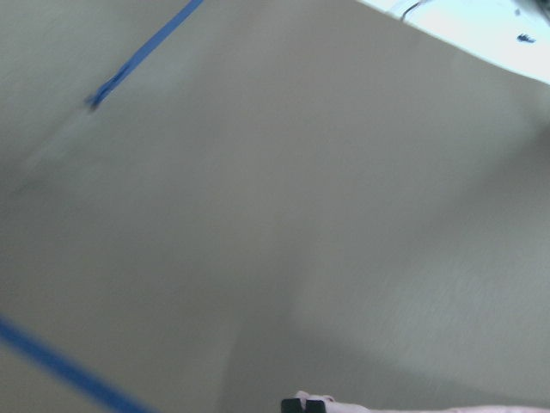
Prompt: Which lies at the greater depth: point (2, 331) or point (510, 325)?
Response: Point (510, 325)

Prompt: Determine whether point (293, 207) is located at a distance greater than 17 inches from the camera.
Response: No

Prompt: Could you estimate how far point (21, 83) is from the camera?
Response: Approx. 12.1 inches

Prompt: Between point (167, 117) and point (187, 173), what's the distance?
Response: Approx. 2.2 inches

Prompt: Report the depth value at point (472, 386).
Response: Approx. 9.9 inches

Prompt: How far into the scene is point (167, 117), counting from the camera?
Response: Approx. 12.4 inches

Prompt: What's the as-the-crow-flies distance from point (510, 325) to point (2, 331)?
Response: Approx. 12.6 inches

